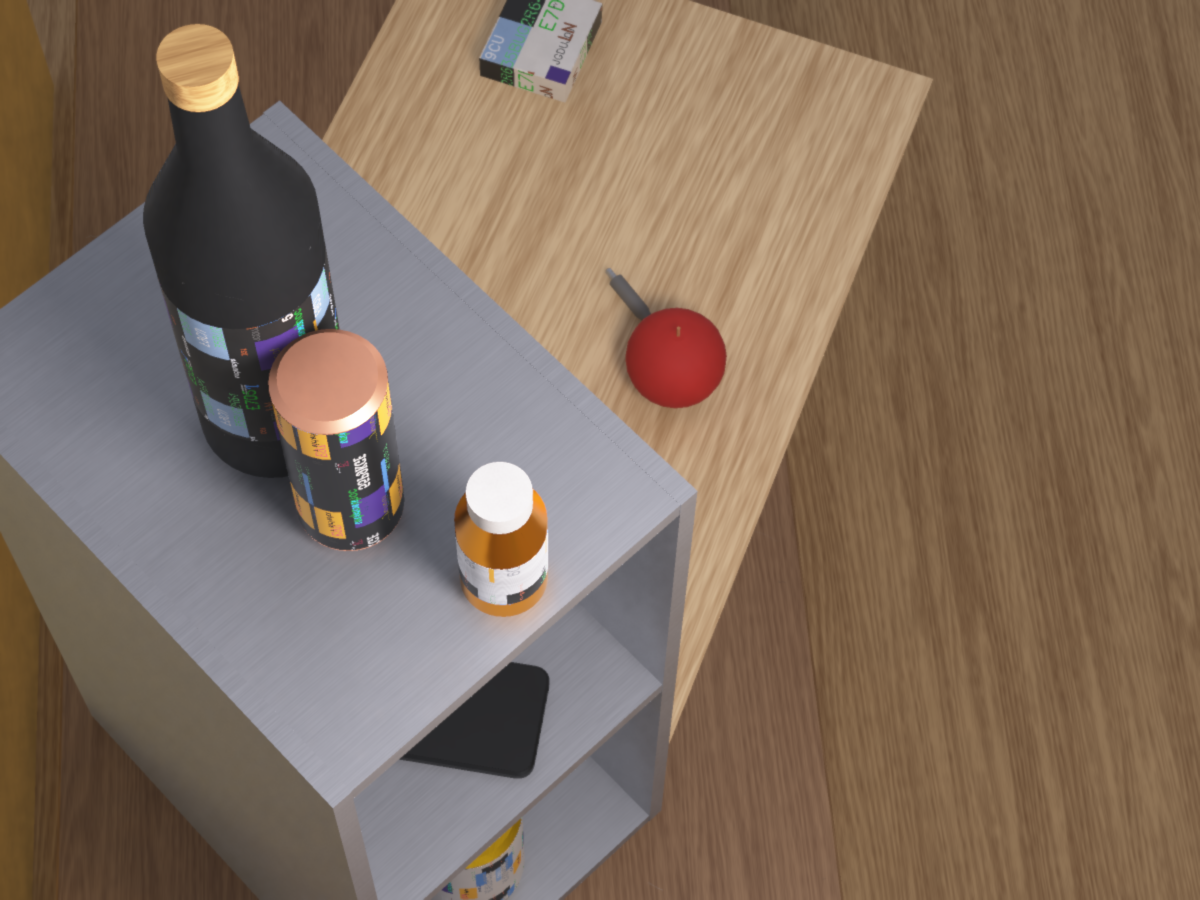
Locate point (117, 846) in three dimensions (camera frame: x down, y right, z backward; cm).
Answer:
(26.7, -32.5, -164.0)

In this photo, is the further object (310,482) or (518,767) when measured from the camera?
(518,767)

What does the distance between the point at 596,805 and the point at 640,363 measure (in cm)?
32.1

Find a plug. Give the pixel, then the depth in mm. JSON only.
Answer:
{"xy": [628, 295], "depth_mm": 1823}

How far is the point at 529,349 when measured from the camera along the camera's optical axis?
1.240 m

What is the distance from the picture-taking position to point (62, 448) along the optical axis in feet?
3.977

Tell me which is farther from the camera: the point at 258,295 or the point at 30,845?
the point at 30,845

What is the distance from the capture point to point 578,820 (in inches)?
64.54

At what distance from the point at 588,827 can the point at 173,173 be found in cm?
74.3

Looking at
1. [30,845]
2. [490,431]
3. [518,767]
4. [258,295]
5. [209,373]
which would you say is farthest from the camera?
[30,845]

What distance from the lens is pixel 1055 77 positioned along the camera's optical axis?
269.6cm

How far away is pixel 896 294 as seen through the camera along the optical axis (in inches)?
101.12

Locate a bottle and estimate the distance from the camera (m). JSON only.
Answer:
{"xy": [501, 541], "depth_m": 1.108}

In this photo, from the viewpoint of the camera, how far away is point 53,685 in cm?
236.0

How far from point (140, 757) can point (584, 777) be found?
297mm

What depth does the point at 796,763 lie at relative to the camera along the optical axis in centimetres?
167.3

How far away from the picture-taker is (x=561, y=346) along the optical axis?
1.815 metres

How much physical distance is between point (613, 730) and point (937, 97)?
1.430 meters

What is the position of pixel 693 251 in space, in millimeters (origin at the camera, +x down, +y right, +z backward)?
(-151, 71, -1854)
